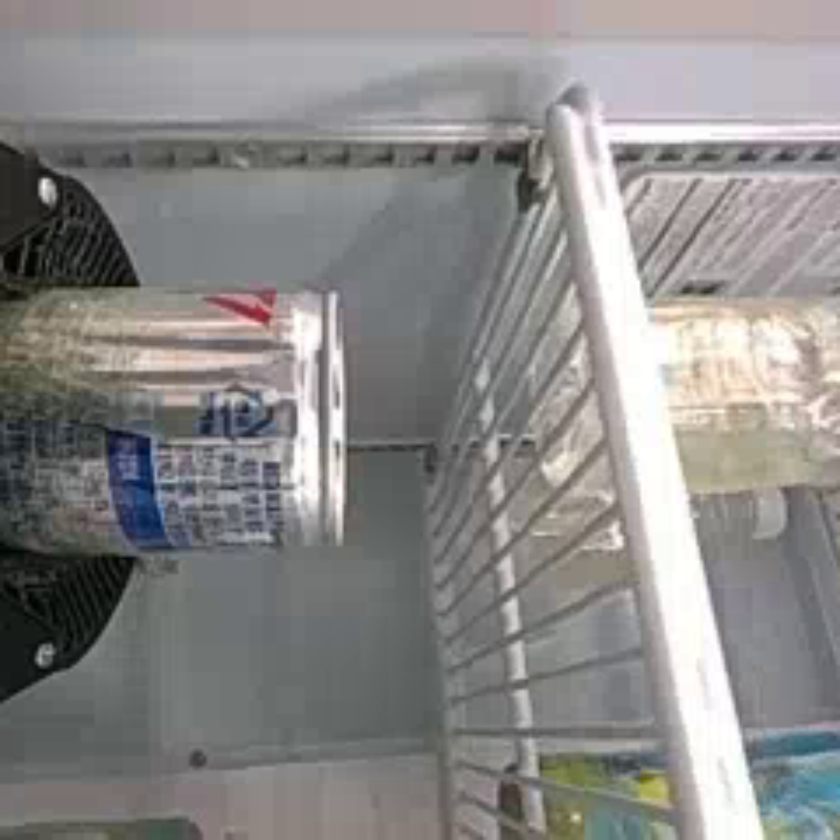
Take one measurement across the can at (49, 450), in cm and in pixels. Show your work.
True span ~ 4.9 cm
Edge pixels: (49, 292), (49, 551)
Span in pixels = 551 - 292 = 259 px
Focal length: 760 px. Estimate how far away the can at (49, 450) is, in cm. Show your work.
Distance = focal length * true span / span in pixels = 760 * 4.9 / 259 = 14.4 cm
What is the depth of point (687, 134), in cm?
24.8
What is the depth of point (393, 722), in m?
0.479
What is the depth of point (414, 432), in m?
0.485
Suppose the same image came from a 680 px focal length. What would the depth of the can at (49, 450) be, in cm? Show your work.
Distance = focal length * true span / span in pixels = 680 * 4.9 / 259 = 12.9 cm
